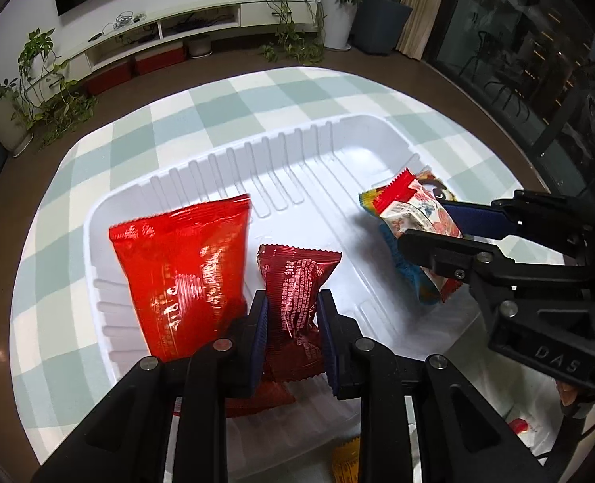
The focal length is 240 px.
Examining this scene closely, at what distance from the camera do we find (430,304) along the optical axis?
13.8 cm

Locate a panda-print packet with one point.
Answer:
(410, 267)

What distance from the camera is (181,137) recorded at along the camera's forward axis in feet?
0.674

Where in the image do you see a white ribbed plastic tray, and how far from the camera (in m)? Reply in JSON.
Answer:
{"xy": [319, 168], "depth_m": 0.201}

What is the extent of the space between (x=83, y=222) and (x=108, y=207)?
55 mm

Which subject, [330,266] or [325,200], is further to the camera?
[325,200]

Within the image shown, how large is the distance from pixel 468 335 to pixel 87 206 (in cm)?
34.2

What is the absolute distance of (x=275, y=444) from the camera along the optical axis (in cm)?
10.6

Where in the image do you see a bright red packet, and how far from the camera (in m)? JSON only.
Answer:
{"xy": [184, 271], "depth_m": 0.095}

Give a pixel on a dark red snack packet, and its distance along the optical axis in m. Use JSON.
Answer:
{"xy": [299, 283], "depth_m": 0.109}

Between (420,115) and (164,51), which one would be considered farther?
(164,51)

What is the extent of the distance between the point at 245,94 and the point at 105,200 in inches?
7.78

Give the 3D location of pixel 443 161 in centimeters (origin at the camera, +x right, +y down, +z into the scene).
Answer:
(16.6, -8.9, 23.1)

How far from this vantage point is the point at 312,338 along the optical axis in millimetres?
103

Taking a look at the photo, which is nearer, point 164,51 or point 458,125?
point 458,125

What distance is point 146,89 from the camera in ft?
3.312

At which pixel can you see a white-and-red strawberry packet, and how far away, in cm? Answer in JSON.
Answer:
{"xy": [414, 216], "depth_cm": 12.7}

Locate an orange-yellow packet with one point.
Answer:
(345, 470)

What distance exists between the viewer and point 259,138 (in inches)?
6.79

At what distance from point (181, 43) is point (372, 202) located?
1.716 metres

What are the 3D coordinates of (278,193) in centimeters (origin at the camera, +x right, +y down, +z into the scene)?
(-1.4, -3.6, 18.3)

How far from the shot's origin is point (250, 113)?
229mm

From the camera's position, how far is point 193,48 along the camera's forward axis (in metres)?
1.132
